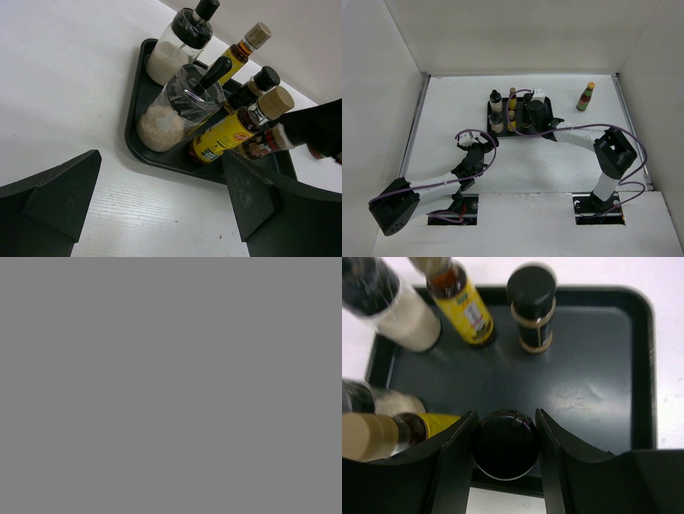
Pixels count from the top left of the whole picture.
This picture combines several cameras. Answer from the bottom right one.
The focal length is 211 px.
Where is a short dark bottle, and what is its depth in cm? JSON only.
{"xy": [505, 445], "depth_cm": 12.1}
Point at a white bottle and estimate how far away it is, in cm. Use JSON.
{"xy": [404, 318], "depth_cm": 22.3}
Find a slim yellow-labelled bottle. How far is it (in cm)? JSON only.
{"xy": [464, 308], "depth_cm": 19.7}
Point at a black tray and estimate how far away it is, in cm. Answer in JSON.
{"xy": [645, 364], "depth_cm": 22.8}
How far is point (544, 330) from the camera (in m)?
0.211
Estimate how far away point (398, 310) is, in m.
0.212
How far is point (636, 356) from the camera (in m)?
0.244
